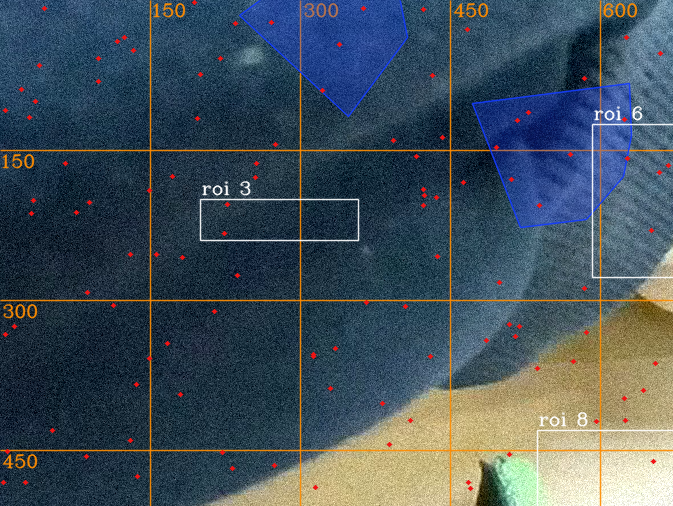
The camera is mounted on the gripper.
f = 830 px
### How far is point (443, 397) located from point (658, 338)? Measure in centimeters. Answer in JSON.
{"estimate_cm": 11.7}

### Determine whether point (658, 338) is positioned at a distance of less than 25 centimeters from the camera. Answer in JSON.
{"estimate": false}

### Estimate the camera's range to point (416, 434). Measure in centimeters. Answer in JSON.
{"estimate_cm": 30.6}

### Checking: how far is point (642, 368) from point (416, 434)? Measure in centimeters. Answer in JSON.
{"estimate_cm": 11.5}

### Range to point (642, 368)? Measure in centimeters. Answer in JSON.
{"estimate_cm": 34.8}

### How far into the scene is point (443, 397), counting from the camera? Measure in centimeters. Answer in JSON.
{"estimate_cm": 31.9}

